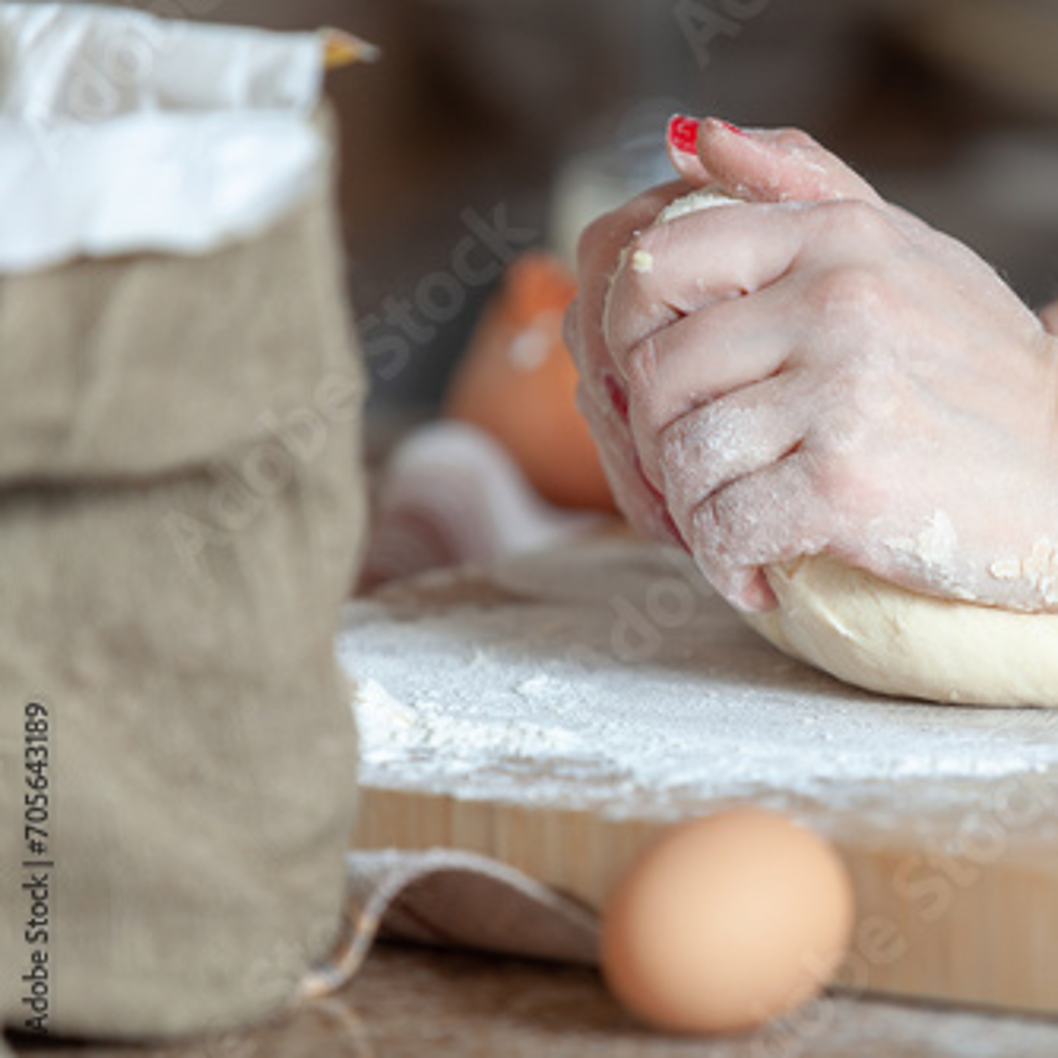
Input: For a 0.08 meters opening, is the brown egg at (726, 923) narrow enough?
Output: yep
